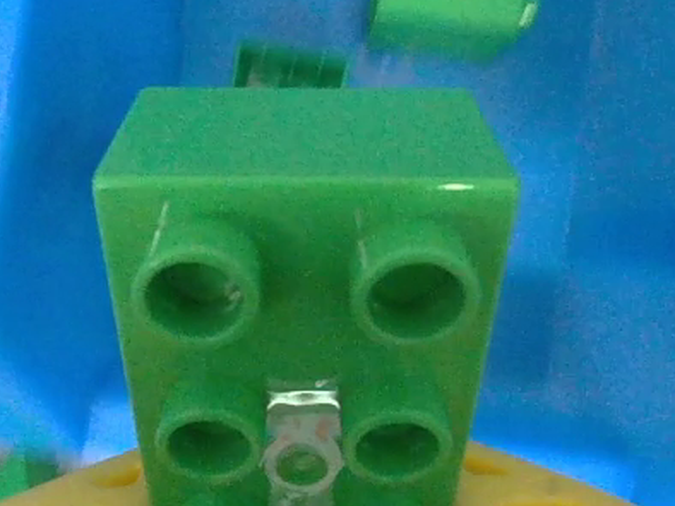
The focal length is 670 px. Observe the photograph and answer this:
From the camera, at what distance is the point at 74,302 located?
0.13m

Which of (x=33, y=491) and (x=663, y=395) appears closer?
(x=33, y=491)

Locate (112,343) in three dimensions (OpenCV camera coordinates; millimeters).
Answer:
(-56, 22, 163)

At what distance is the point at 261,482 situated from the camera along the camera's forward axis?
66 mm

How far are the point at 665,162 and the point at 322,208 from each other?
0.468 ft

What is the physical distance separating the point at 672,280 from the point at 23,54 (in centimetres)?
14.4

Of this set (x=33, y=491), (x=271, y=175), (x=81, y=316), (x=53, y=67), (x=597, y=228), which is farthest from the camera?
(x=597, y=228)

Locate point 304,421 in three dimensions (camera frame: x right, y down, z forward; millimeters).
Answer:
(-3, 16, 63)

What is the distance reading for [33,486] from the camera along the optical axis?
0.19m

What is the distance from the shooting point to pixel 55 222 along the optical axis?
11.9cm

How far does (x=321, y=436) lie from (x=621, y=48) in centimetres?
17.4

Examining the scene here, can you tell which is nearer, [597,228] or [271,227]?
[271,227]

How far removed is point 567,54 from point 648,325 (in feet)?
0.30

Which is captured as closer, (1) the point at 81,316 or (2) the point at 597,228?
(1) the point at 81,316

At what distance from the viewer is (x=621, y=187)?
18.6 cm

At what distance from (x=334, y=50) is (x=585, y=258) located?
97 mm

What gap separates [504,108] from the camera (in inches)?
8.25

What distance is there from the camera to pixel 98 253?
5.71 inches

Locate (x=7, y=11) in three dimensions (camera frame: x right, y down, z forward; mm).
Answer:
(-49, -36, 93)

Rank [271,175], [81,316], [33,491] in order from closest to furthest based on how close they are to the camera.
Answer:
[271,175] → [33,491] → [81,316]

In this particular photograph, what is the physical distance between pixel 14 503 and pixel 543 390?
17.0 cm

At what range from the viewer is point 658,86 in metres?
0.17

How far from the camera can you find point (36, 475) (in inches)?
7.66
